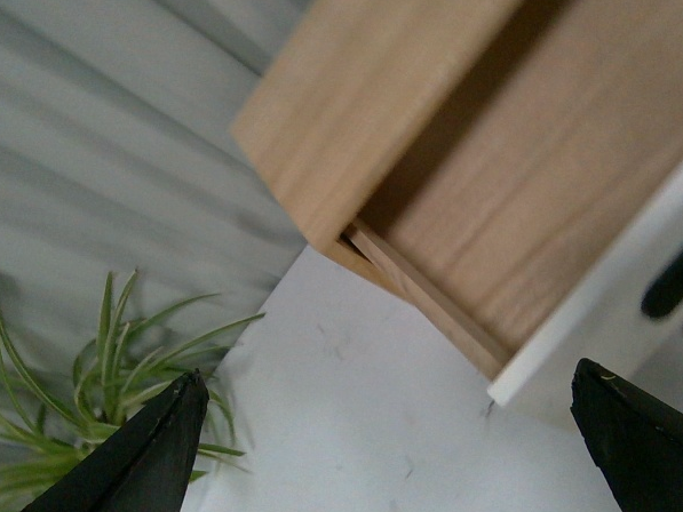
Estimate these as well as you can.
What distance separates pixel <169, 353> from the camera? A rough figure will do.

Approximately 24 inches

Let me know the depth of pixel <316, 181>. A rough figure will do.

Approximately 12 inches

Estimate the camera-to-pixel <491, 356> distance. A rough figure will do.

Approximately 8 inches

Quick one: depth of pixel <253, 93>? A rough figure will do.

Approximately 18 inches

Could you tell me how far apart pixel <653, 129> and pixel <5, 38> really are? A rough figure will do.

Approximately 20 inches

